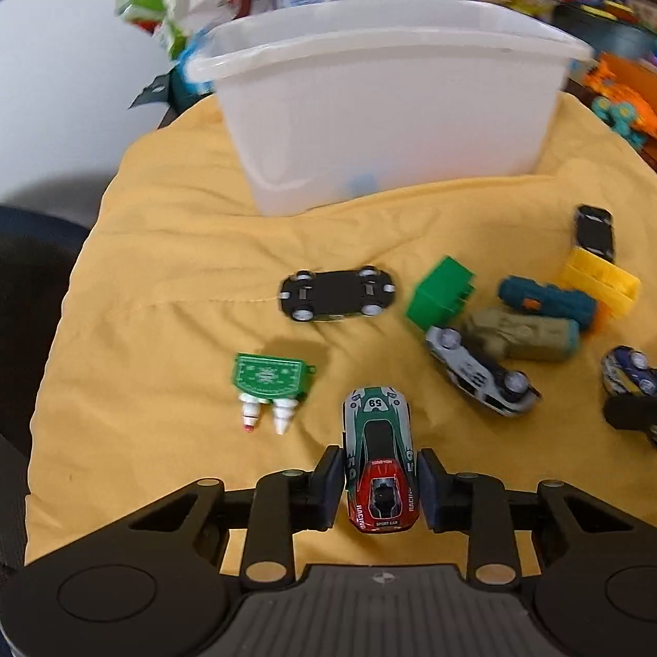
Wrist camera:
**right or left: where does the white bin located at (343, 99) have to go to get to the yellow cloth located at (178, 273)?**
left

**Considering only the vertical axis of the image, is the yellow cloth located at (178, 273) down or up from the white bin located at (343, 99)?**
down

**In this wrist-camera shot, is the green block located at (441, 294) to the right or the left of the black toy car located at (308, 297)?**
right

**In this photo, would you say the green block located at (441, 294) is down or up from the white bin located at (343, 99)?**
down

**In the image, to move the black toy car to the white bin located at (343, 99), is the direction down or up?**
up

